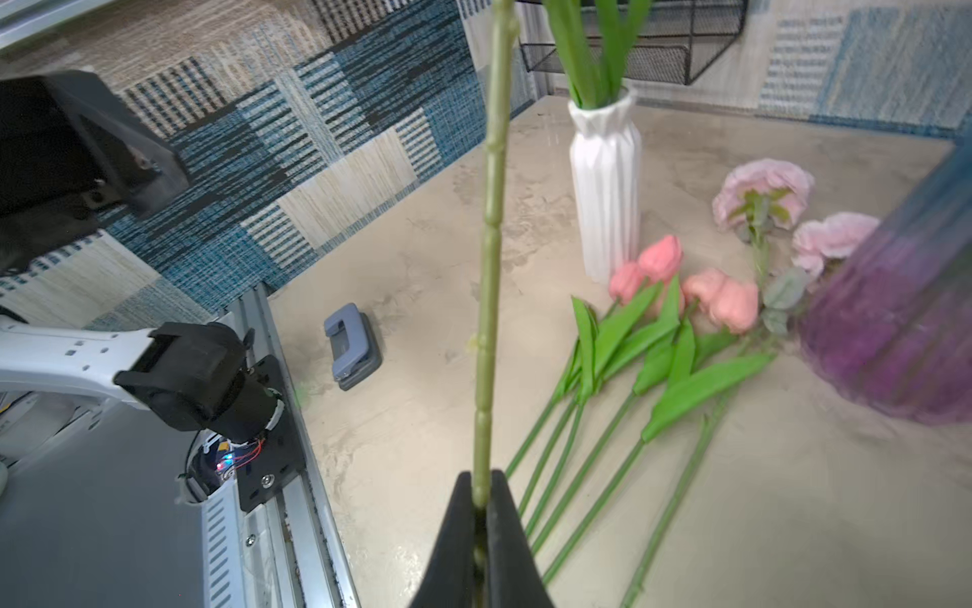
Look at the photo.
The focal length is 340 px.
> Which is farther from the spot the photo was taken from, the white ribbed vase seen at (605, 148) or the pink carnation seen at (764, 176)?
The pink carnation.
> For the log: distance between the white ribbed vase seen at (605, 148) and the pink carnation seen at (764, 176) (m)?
About 0.18 m.
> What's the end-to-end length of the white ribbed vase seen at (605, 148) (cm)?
About 15 cm.
